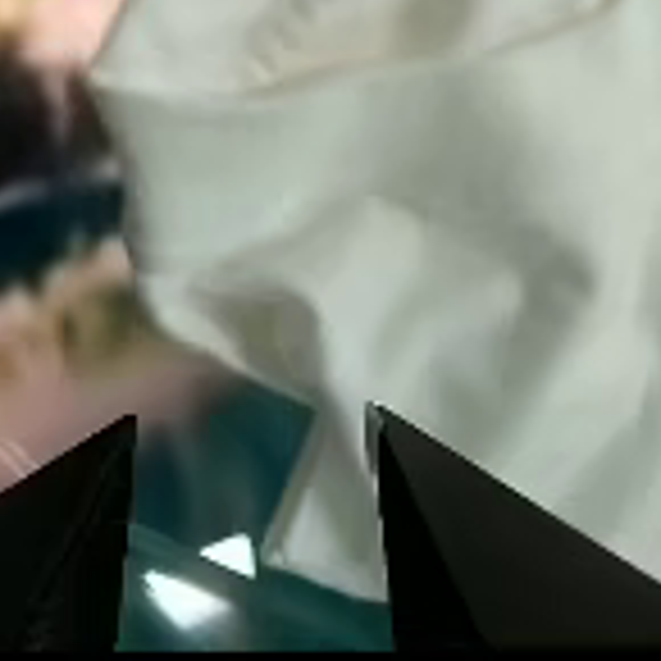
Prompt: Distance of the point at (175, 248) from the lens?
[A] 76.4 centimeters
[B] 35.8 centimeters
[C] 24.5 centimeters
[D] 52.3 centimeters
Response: [C]

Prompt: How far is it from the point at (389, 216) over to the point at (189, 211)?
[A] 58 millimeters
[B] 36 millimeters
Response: [A]

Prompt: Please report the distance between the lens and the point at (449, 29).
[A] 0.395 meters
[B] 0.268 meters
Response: [B]

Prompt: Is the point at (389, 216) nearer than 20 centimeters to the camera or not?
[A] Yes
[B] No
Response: [B]

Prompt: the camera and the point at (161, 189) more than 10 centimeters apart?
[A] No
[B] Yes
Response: [B]

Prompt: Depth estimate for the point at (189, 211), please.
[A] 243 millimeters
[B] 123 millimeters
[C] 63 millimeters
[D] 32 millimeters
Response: [A]

